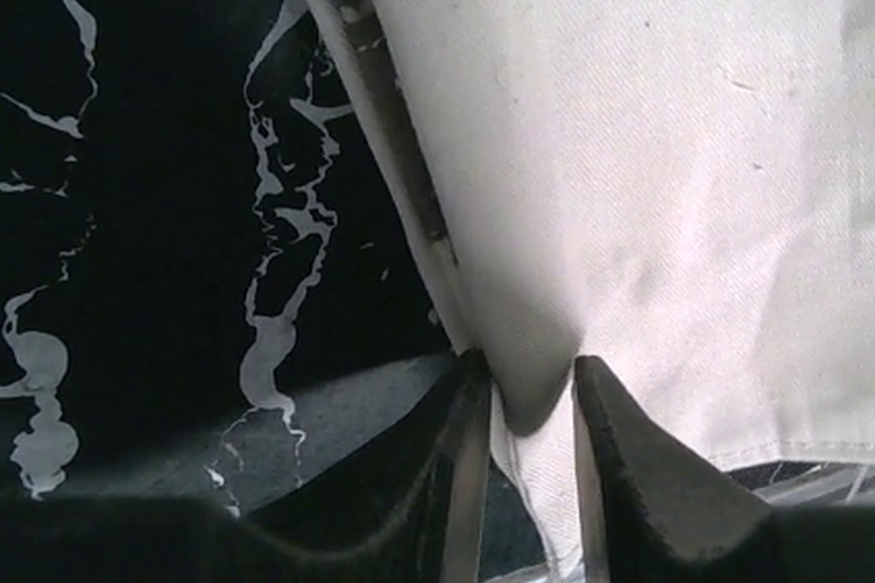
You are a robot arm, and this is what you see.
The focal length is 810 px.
1. Current distance from fingertips to the fabric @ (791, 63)?
70 millimetres
